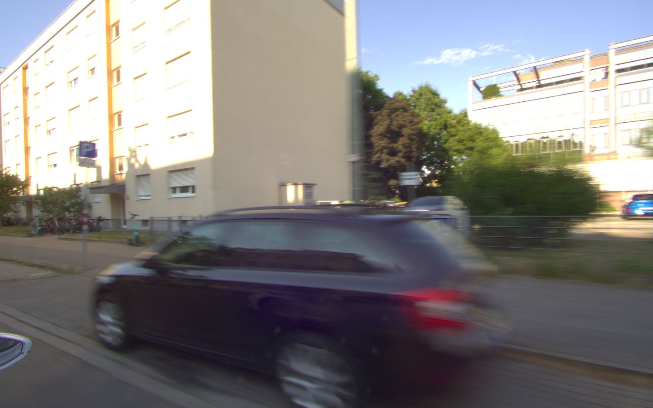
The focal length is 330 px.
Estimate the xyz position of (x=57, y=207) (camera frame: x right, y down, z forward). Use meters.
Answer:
(-17.70, -0.15, 21.96)

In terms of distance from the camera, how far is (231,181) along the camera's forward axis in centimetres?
1632

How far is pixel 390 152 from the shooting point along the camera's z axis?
26.9 m

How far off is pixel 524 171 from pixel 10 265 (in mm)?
14418

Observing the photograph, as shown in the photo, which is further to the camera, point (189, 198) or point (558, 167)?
point (189, 198)

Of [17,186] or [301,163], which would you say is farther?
[17,186]

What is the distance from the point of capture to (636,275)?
19.2 feet

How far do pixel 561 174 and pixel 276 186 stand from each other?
1403 centimetres

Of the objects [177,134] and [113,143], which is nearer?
[177,134]

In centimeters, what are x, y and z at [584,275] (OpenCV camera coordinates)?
(464, 113, 602)

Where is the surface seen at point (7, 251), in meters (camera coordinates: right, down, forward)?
(-12.02, 1.50, 12.56)

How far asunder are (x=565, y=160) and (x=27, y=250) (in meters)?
18.0

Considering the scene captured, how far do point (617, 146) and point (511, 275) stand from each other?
39.7m

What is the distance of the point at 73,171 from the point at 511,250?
29619 mm

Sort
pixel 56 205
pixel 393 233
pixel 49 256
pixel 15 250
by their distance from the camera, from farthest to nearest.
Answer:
1. pixel 56 205
2. pixel 15 250
3. pixel 49 256
4. pixel 393 233

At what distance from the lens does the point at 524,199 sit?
7.76 m

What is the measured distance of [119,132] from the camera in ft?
71.0

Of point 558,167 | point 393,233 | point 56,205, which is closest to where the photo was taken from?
point 393,233

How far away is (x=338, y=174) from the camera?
945 inches

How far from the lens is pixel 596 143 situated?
36.1 metres

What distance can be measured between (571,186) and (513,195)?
3.76 ft

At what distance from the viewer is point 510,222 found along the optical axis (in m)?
7.75

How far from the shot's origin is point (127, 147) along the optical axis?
2036 cm
